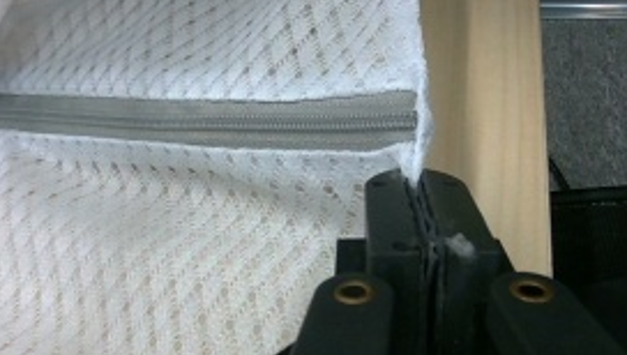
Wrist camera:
Query: Distance of the point at (x=450, y=282) from the lens?
Result: 72 mm
Query: the point at (x=227, y=47) further than 120 mm from cam
Return a boolean.
Result: true
Query: What distance separates the point at (x=501, y=118) from the camera?
Result: 139 mm
Query: How far off is the point at (x=298, y=38) from whoever took this picture?
Result: 149 mm
